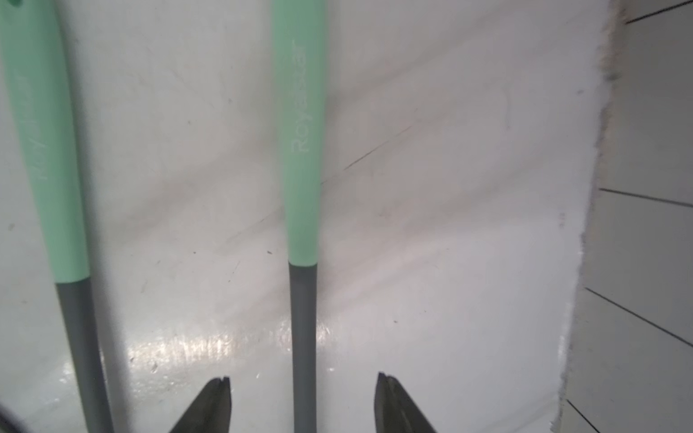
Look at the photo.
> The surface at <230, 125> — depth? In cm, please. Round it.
11 centimetres
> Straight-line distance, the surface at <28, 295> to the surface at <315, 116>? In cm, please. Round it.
14 centimetres
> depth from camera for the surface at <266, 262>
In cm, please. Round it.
13 centimetres
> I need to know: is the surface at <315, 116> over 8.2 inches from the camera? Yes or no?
no
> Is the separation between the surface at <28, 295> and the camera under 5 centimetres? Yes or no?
no
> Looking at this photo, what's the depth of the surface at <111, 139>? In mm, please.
105 millimetres
